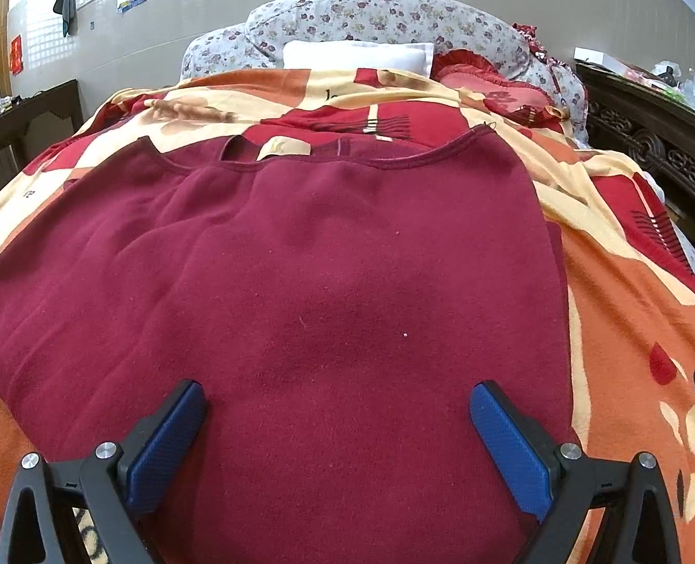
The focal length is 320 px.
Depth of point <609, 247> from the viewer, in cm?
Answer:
Maybe 20.1 centimetres.
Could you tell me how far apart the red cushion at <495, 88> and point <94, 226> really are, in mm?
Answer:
Just about 903 millimetres.
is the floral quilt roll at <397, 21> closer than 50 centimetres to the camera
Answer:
no
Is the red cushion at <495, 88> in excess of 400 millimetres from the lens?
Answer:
yes
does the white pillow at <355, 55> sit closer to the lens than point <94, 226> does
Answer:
no
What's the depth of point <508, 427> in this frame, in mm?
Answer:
Point <508, 427> sits about 79 millimetres away.
